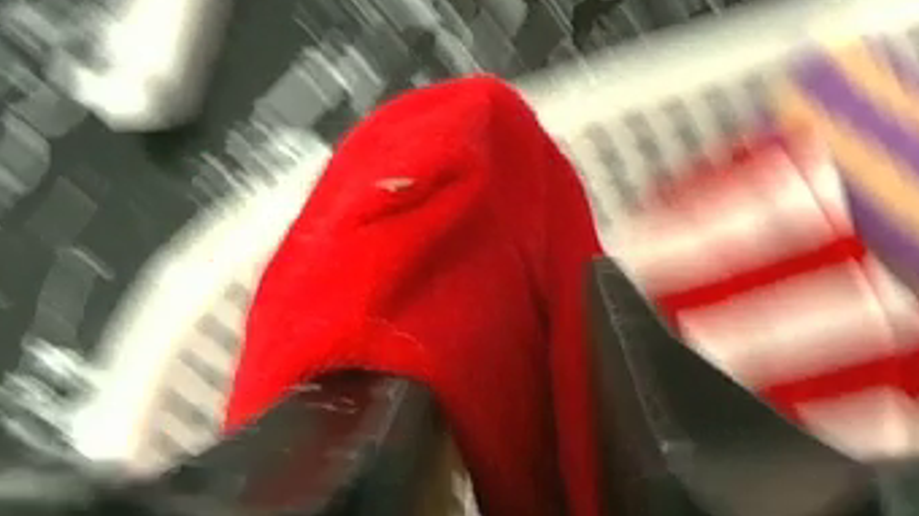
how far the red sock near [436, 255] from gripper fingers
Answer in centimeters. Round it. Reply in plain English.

Straight-line range from the fingertips to the red sock near [436, 255]: 3 cm.

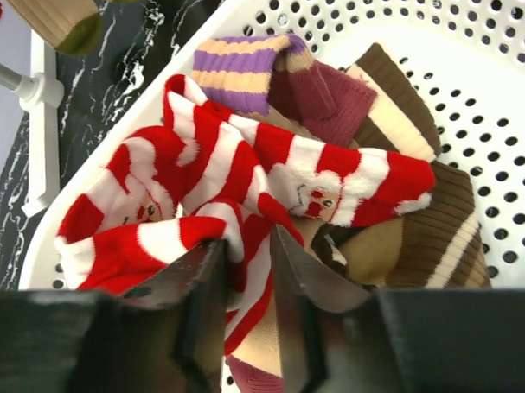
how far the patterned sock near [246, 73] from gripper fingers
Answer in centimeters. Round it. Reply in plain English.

Straight-line range from the fingertips to the patterned sock near [246, 73]: 8 cm.

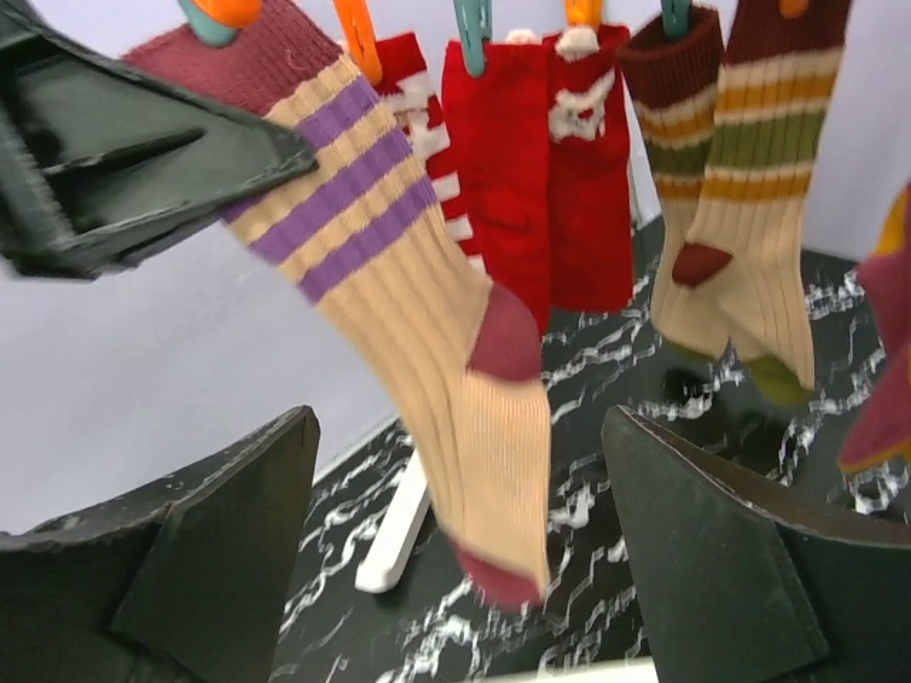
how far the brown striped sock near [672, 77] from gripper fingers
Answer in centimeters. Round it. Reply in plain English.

Straight-line range from the fingertips to the brown striped sock near [672, 77]: 29 cm.

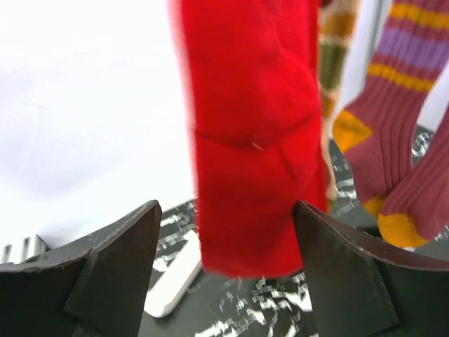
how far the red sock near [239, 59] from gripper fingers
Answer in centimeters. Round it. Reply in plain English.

Straight-line range from the fingertips to the red sock near [239, 59]: 7 cm.

